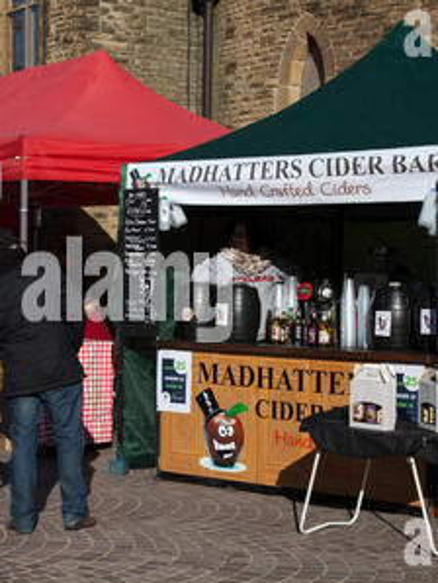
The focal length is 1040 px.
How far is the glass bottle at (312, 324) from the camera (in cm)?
748.4
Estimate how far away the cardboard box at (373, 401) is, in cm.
602.3
